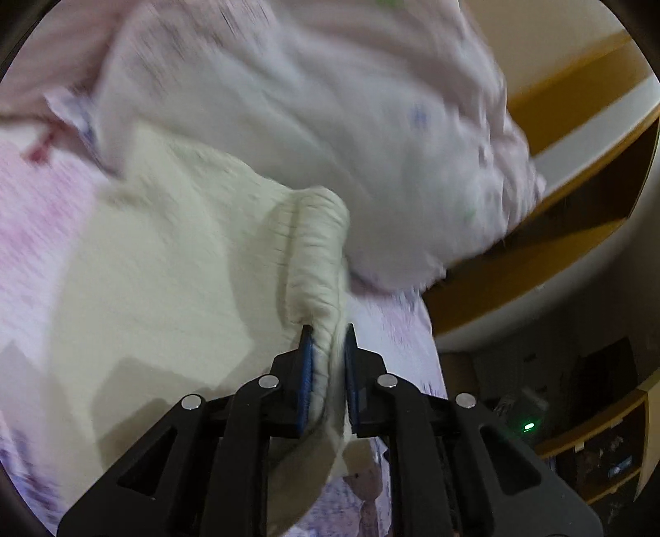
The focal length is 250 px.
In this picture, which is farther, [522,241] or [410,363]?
[522,241]

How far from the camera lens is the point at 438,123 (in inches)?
7.38

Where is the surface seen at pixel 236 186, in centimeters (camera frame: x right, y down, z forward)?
(-6.2, -5.4, 15.5)

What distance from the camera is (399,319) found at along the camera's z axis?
45.6 centimetres

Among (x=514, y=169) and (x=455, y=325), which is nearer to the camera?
(x=514, y=169)

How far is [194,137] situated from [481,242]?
37.3 cm

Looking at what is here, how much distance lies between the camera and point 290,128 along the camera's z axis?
0.165 metres

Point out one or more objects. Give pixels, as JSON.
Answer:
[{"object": "cream cable-knit sweater", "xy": [164, 264]}, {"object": "pink floral bedsheet", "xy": [37, 198]}]

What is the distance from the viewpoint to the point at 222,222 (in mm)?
151

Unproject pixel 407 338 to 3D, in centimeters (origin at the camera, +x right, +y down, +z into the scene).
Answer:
(14.6, 12.8, 44.6)

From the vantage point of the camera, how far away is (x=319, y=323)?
11.2cm

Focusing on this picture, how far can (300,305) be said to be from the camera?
119 mm

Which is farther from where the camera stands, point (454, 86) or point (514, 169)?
point (514, 169)

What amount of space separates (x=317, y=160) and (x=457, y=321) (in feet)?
5.367

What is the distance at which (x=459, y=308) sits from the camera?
152.7 cm

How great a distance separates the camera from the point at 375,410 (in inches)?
2.73

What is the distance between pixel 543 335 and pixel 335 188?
11.630ft
